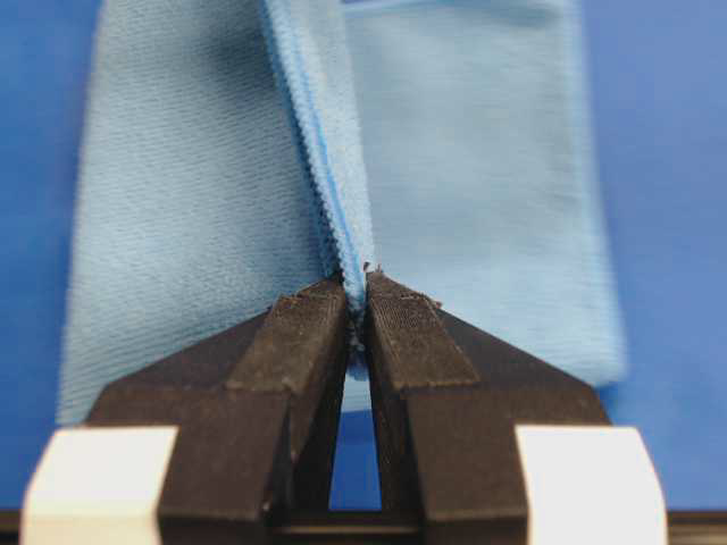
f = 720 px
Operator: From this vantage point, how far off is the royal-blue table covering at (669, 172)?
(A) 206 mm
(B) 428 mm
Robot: (A)
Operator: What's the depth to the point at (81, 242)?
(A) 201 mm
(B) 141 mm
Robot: (A)
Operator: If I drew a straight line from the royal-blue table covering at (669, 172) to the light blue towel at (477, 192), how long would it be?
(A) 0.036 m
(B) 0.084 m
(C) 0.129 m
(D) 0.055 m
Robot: (D)
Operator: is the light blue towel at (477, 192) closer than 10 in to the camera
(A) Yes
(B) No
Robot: (A)
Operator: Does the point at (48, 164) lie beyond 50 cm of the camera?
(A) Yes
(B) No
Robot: (B)
